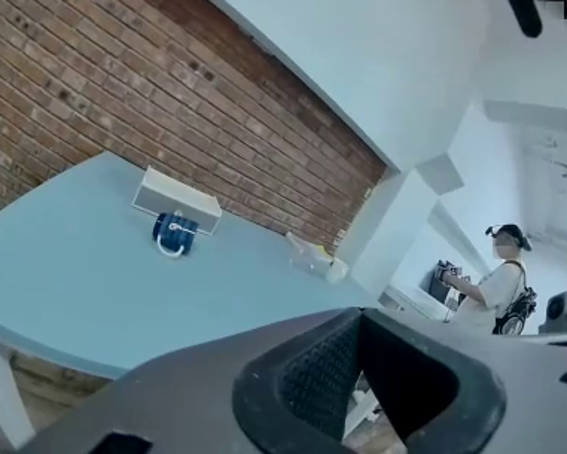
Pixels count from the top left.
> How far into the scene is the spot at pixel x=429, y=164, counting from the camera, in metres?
roughly 1.068 metres
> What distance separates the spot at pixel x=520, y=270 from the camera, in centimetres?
roughly 92.3 centimetres
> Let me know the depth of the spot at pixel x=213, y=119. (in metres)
roughly 0.873 metres
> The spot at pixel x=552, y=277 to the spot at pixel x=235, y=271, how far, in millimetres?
roughly 6399 millimetres
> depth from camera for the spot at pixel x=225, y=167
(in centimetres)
roughly 97.3 centimetres
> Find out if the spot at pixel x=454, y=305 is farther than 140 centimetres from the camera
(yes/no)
yes
